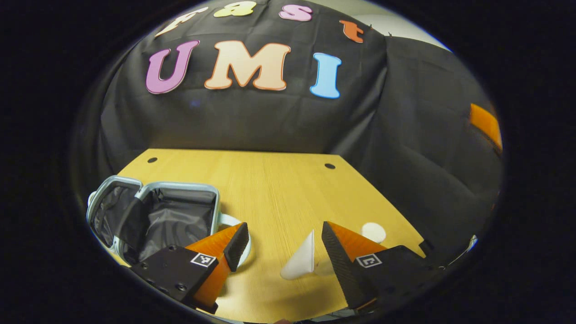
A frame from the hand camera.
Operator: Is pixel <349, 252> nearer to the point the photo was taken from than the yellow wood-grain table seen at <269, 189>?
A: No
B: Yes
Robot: B: Yes
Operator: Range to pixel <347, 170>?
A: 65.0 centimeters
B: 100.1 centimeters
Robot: A: 65.0 centimeters
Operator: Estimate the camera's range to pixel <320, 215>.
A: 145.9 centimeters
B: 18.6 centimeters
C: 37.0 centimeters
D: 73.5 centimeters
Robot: C: 37.0 centimeters
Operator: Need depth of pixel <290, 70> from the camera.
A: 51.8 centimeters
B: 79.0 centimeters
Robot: A: 51.8 centimeters
